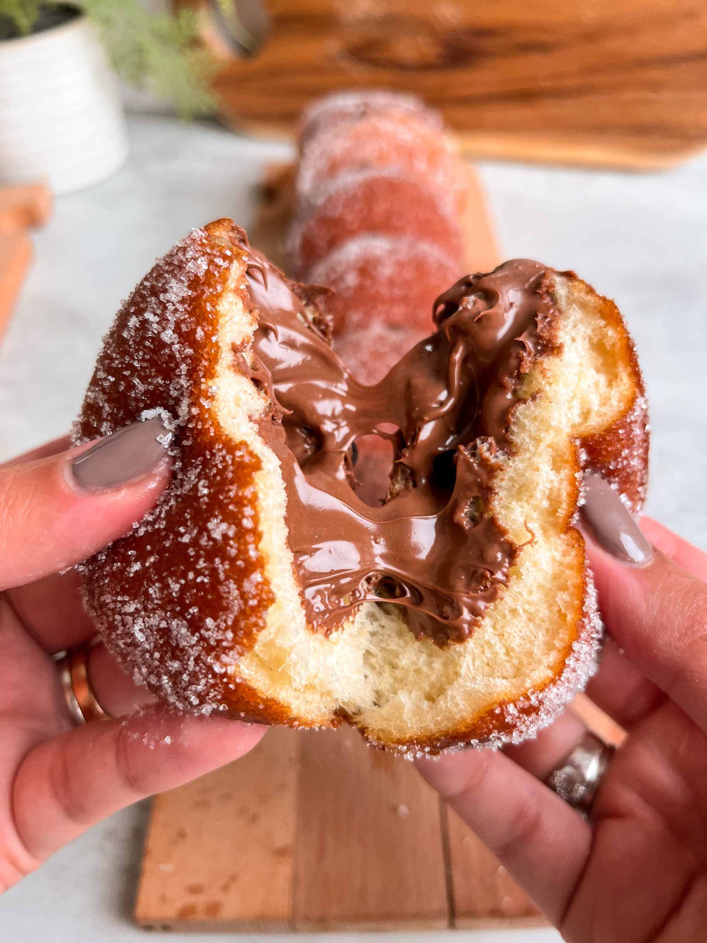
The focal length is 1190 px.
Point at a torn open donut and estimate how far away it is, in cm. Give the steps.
Position in the image: (336, 559)
Opposite edges: (76, 437), (637, 507)
Apparent size = √((637 − 76)² + (507 − 437)²) = 565 px
Physical size ≈ 9.5 cm
Distance = focal length × physical size ÷ apparent size = 1190 × 9.5 ÷ 565 = 20.0 cm
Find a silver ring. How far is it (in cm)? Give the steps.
Position in the image: (581, 772)
Opposite edges: (566, 802), (598, 736)
Apparent size = √((598 − 566)² + (802 − 736)²) = 73 px
Physical size ≈ 1.5 cm
Distance = focal length × physical size ÷ apparent size = 1190 × 1.5 ÷ 73 = 24.5 cm
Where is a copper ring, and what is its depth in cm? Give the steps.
Position in the image: (79, 684)
Opposite edges: (73, 648), (86, 722)
Apparent size = √((86 − 73)² + (722 − 648)²) = 75 px
Physical size ≈ 1.6 cm
Distance = focal length × physical size ÷ apparent size = 1190 × 1.6 ÷ 75 = 25.4 cm
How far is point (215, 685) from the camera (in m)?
0.19
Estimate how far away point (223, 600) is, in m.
0.18
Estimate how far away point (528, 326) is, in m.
0.20
